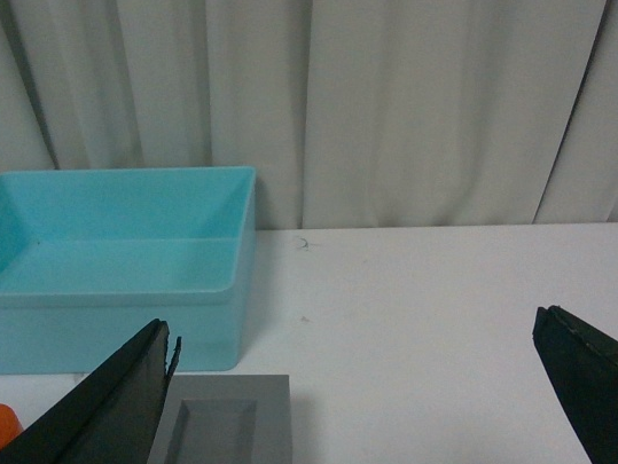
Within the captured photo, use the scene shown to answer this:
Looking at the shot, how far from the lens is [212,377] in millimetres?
313

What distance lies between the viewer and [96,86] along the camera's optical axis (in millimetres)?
497

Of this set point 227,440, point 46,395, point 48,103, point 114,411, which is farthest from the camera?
point 48,103

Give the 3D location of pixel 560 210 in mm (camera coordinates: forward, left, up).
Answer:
(617, -337, 29)

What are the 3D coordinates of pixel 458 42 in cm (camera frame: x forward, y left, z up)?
(49.1, -16.1, 20.5)

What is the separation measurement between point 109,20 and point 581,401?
1.740 ft

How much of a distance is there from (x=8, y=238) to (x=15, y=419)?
336 mm

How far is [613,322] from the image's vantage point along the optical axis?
47.4cm

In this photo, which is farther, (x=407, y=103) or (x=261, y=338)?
(x=407, y=103)

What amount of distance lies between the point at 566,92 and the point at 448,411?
0.377m

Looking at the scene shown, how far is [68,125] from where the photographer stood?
0.539 m

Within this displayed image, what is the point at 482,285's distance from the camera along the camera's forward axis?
521 millimetres

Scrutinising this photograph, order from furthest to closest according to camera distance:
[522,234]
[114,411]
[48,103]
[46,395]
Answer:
[522,234], [48,103], [46,395], [114,411]

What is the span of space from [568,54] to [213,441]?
509mm

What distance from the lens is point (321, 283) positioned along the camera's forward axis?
20.59 inches

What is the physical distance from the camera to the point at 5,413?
28.8 centimetres

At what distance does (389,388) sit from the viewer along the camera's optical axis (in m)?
0.403

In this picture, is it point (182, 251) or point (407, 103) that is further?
point (182, 251)

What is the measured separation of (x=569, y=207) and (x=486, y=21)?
282 mm

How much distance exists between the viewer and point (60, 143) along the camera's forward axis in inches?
21.85

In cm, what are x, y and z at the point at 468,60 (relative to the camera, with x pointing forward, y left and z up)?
(50.5, -17.7, 19.1)

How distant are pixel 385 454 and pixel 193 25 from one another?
0.444 m

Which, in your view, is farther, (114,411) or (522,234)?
(522,234)
